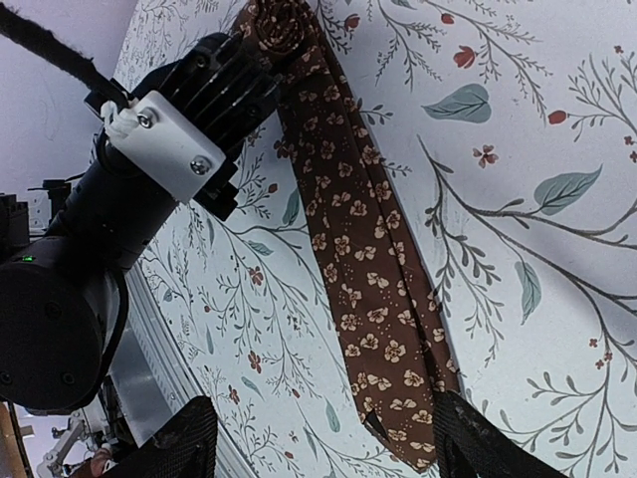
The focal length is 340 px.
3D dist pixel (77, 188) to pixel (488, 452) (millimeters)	205
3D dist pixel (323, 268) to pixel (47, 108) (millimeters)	744
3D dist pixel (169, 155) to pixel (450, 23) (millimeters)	144
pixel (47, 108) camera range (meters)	0.535
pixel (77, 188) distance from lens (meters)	0.150
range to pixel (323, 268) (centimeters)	19.7
